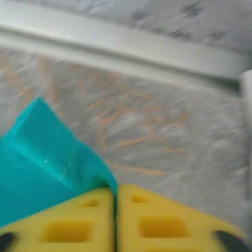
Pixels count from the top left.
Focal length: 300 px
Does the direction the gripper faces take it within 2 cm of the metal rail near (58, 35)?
no
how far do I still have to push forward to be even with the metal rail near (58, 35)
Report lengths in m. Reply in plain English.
Ignoring sideways offset, the metal rail near (58, 35) is ahead of the fingertips along the tool axis by 0.11 m.
